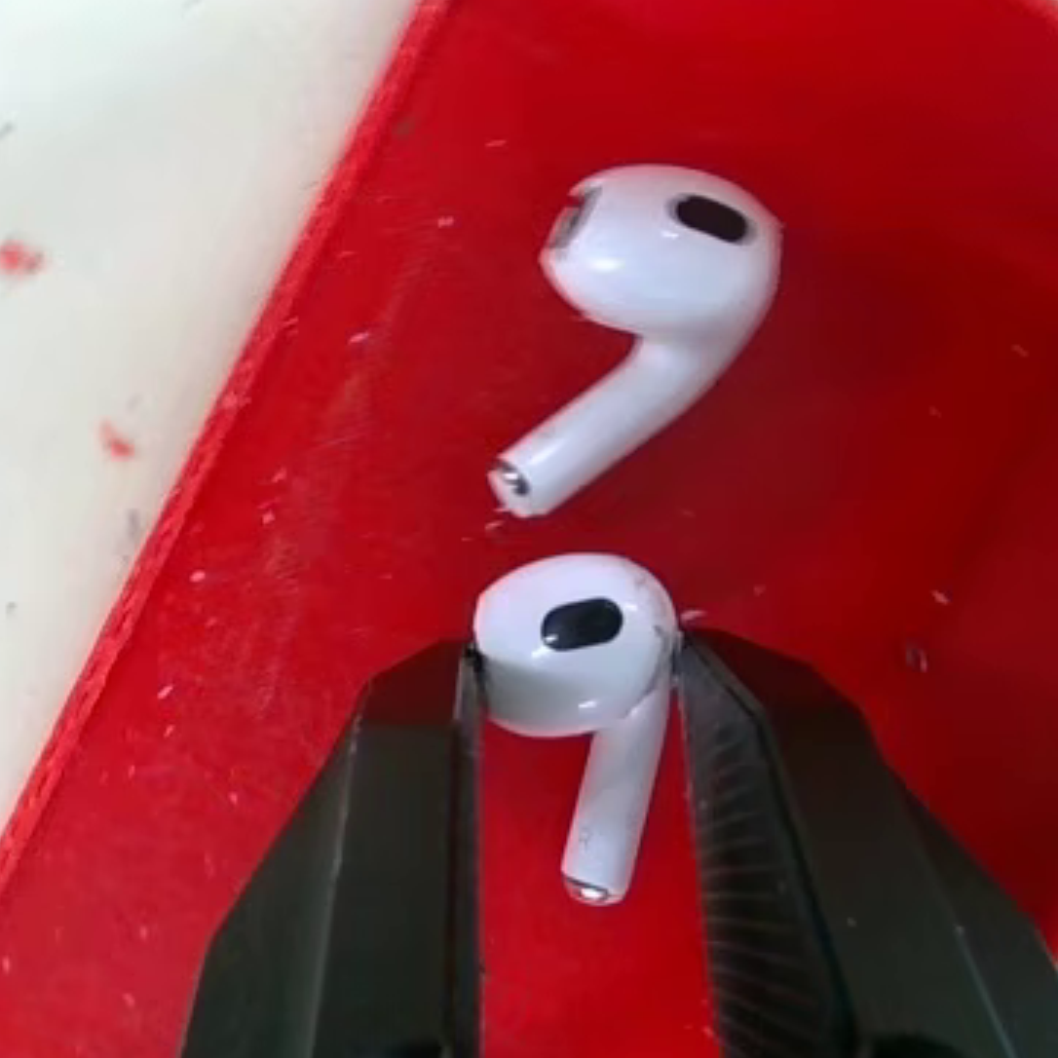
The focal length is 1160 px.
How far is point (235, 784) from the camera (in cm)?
11.4
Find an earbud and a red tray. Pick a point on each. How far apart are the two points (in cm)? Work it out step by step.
Earbud: pixel (664, 255), depth ≈ 9.9 cm
Red tray: pixel (1003, 460), depth ≈ 11.3 cm
Offset across the image ≈ 3.9 cm
Depth offset = 11.3 - 9.9 = 1.4 cm
Straight-line distance = √(offset across the image² + depth offset²) = √(3.9² + 1.4²) = 4.1 cm
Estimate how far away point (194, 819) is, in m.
0.11
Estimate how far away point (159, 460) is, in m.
0.11
